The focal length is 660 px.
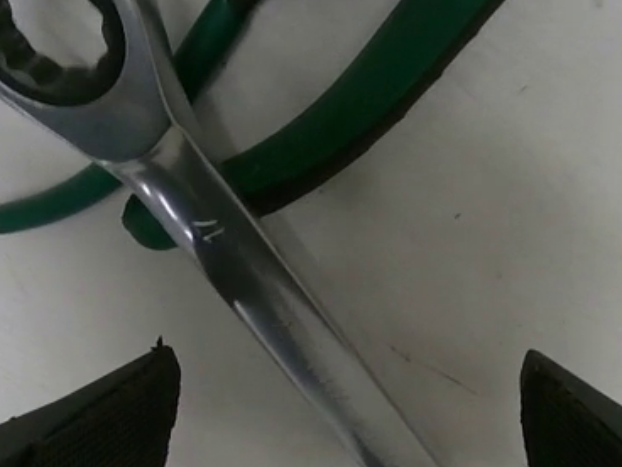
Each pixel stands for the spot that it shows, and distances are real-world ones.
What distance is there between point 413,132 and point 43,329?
11.1cm

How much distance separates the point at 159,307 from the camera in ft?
0.566

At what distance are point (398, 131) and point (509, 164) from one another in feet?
0.083

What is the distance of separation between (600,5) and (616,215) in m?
0.046

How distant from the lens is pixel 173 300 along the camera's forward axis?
171 millimetres

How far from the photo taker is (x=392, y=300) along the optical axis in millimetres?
162

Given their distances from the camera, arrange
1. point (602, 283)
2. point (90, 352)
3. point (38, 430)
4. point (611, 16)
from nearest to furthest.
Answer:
point (38, 430) → point (611, 16) → point (602, 283) → point (90, 352)

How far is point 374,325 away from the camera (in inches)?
6.56

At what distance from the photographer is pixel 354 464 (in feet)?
0.632

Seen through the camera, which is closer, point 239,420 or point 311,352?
point 311,352

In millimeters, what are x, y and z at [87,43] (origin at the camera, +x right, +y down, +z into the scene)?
(-45, -38, 142)

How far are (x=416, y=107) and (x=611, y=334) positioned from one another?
0.251 ft

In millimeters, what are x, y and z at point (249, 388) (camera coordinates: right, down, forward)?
(-17, 43, 182)

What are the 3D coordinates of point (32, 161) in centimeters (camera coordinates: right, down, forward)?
(-6.2, -1.6, 15.7)

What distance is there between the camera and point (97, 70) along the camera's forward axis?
0.390ft

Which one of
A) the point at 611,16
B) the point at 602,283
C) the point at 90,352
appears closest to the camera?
the point at 611,16

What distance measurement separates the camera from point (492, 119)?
0.137m

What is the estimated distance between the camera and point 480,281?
6.16 inches

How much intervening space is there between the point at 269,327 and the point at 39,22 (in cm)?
7.8

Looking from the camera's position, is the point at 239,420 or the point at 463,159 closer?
the point at 463,159

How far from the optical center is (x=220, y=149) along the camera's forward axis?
0.488 ft

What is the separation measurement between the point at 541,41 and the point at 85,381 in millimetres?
147

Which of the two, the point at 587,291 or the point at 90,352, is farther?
the point at 90,352
